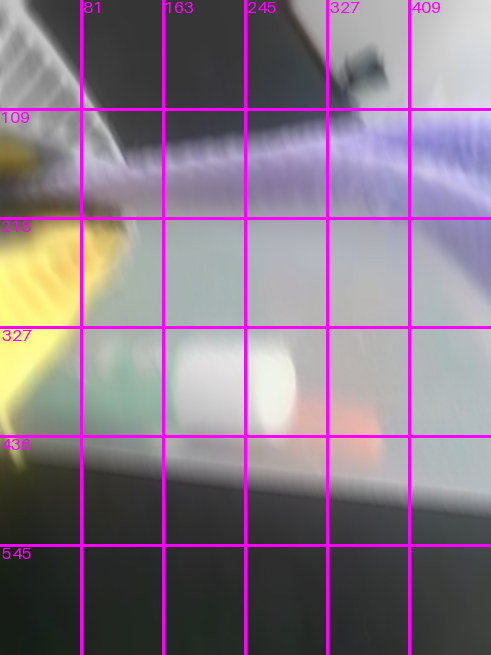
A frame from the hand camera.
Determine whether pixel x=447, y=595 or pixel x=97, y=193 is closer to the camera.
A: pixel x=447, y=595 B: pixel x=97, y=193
B
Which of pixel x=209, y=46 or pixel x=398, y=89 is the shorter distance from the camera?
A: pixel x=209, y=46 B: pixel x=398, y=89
A
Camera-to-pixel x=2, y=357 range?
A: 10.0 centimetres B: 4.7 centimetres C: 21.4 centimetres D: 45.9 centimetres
A
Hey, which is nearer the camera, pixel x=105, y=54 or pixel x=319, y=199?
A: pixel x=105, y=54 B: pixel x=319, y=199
B
